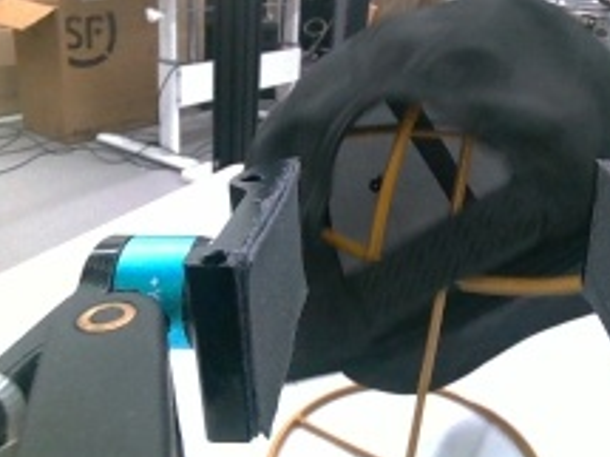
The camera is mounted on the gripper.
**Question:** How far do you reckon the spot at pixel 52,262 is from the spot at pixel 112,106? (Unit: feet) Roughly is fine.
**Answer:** 7

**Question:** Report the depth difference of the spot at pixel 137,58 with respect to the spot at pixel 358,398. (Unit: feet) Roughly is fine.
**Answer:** 7

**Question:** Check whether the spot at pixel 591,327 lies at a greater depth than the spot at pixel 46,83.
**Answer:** no

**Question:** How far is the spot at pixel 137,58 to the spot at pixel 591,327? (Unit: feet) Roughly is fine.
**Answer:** 8

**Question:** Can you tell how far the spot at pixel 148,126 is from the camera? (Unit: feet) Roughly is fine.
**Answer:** 9

